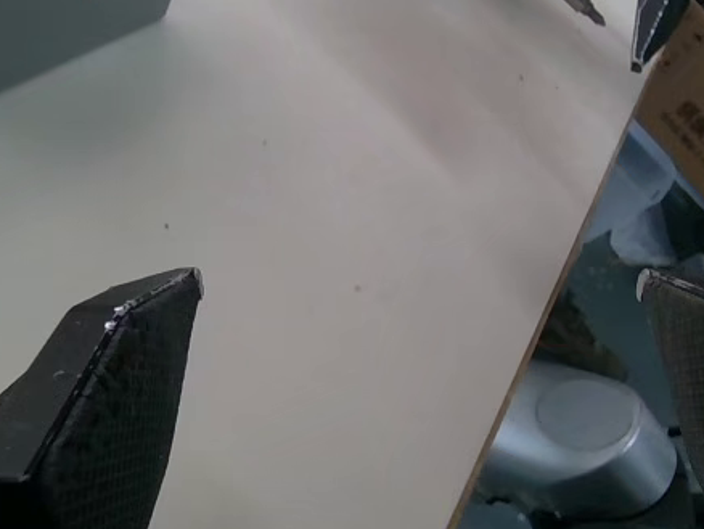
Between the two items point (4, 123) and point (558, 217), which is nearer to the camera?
point (4, 123)

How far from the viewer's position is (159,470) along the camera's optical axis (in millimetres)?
83

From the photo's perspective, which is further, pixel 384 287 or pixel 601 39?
pixel 601 39

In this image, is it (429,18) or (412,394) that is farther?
(429,18)

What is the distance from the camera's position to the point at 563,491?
1.196 feet

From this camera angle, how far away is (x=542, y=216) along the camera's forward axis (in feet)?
0.817

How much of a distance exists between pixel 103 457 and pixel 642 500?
0.363 metres

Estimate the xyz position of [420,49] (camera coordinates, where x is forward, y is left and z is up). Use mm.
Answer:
(260, -29, 90)

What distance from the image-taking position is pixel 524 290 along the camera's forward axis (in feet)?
0.727

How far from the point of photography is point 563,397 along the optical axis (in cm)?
39.1

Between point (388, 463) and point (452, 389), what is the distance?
0.033 meters

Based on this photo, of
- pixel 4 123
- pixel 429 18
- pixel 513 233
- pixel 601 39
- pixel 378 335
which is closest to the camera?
pixel 4 123

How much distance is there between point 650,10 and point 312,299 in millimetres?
146

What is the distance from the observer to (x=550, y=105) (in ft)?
0.965

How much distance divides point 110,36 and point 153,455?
13.8cm

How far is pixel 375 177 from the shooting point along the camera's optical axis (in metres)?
0.209

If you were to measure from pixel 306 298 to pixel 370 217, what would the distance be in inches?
1.58

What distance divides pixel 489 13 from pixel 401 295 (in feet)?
0.600

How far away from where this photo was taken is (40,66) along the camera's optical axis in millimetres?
162

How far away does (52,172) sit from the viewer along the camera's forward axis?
15.3cm

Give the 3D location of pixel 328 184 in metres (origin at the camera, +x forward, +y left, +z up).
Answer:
(0.197, 0.007, 0.025)

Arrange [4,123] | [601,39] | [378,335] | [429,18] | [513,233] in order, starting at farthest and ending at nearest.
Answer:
[601,39]
[429,18]
[513,233]
[378,335]
[4,123]

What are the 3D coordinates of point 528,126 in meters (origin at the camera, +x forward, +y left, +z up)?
(0.275, -0.078, 0.061)
